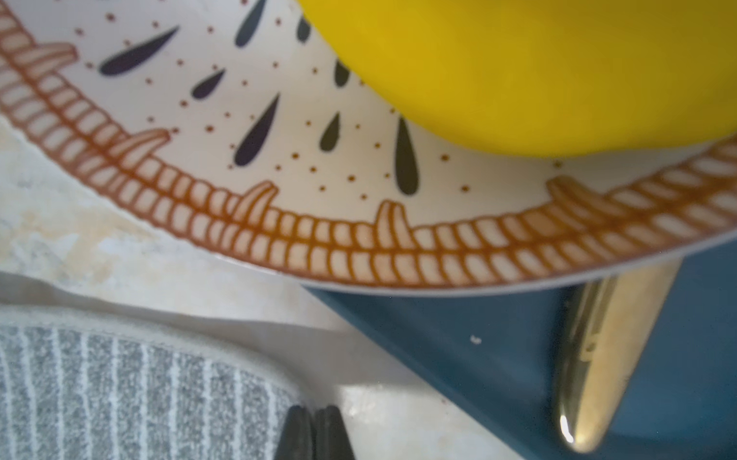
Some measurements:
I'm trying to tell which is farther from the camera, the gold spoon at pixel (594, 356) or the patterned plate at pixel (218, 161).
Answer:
My answer is the gold spoon.
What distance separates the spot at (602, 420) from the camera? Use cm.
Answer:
Somewhere near 10 centimetres.
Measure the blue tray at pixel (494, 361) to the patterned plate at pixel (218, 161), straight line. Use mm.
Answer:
Roughly 91 millimetres in a straight line.
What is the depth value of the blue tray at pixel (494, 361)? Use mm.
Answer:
It's about 101 millimetres away.
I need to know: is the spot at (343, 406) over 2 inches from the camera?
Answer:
Yes.
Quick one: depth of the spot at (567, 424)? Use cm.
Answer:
Estimated at 10 centimetres.
